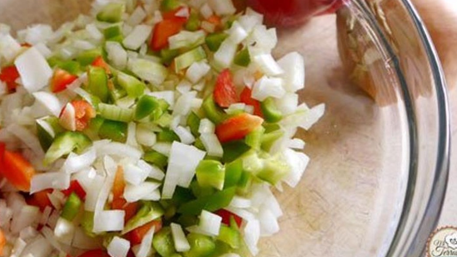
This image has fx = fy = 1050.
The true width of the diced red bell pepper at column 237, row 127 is 9 millimetres.
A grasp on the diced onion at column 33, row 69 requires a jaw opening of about 13 millimetres.
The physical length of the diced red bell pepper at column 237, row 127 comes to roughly 19 millimetres.
